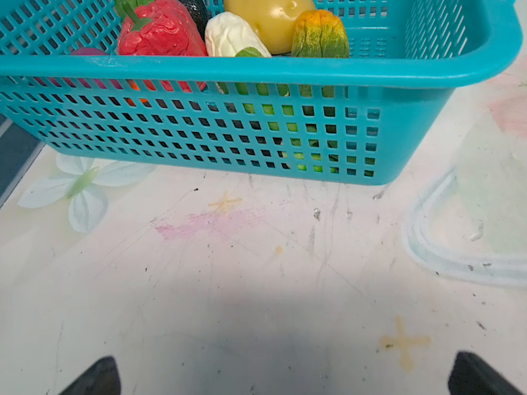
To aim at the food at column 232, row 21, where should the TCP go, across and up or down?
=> left: 42 mm, then up: 66 mm
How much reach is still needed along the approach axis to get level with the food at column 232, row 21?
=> 262 mm
